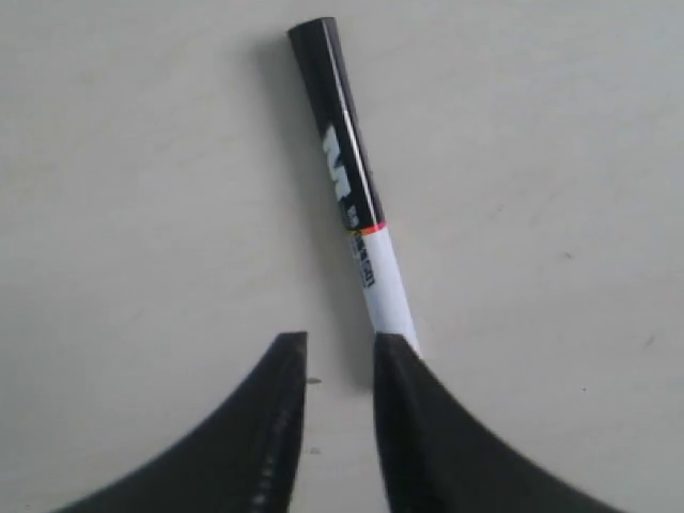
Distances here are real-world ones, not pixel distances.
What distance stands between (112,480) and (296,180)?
0.15 meters

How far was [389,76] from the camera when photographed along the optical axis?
19.1 centimetres

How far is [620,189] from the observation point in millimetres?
202

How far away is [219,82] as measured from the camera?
0.625 ft

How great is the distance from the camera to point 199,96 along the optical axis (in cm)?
19.1

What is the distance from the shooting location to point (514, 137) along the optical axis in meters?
0.20

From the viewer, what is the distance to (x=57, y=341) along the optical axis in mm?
208

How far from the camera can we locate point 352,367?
0.10 m

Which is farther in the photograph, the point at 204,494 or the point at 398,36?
the point at 398,36

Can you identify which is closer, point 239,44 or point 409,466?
point 409,466

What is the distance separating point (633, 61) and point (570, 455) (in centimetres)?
16.1

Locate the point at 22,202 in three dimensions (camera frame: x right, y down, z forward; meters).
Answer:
(-0.117, -0.011, 0.197)

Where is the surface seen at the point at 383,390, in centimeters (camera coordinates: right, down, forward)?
(0.7, 2.7, 9.0)

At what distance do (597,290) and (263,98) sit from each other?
0.15 m

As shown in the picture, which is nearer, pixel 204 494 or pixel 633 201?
pixel 204 494

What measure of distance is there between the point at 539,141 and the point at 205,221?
129mm

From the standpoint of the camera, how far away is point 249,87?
191 mm

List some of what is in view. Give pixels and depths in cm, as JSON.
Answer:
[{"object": "marker", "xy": [358, 192], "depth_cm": 18.8}]
